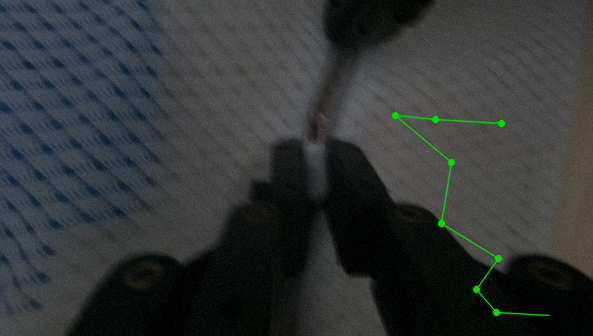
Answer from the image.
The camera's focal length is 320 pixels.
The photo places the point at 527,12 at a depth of 13 cm.
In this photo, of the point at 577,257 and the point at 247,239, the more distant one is the point at 577,257.
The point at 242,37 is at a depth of 11 cm.
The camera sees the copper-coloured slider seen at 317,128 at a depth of 10 cm.
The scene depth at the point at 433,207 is 12 cm.
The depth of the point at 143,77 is 10 cm.
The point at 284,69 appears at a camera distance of 12 cm.
